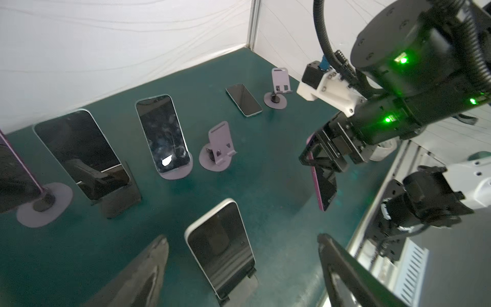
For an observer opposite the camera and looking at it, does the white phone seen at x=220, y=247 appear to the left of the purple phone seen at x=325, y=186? no
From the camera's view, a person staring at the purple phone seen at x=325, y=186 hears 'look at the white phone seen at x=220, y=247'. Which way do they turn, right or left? left
